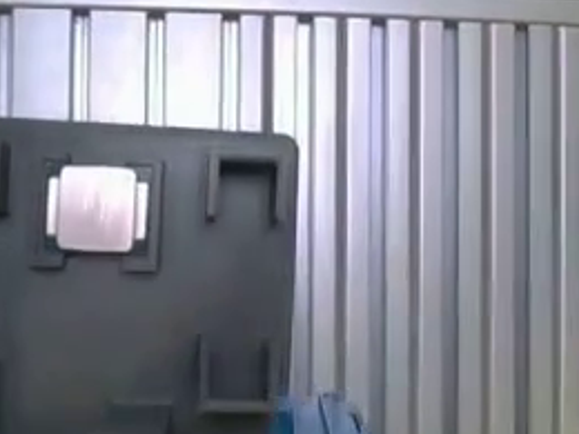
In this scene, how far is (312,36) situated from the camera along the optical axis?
0.475 m

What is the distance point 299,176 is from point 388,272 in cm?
7.0

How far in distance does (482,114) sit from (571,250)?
8.9cm

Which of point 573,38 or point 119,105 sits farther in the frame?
point 573,38

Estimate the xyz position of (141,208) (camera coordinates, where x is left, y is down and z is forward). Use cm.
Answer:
(7.3, -0.4, 43.5)

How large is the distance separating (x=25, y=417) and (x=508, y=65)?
12.41 inches

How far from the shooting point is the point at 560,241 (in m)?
0.482

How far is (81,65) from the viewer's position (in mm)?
461

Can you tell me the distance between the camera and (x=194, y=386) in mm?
442

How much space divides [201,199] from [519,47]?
7.72 inches

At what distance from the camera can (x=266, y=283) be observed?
451mm

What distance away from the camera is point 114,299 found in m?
0.441

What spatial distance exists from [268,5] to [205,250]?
13.5 cm

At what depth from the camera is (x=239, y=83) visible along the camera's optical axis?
0.468 m

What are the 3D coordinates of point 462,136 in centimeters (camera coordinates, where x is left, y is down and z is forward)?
(-9.3, -4.3, 47.8)

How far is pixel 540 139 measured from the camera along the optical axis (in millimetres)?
483

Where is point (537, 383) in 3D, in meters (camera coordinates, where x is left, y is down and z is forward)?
(-0.134, 0.090, 0.472)

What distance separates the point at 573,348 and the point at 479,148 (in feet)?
0.395

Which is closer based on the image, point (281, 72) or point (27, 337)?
point (27, 337)

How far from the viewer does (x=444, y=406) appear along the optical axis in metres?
0.469
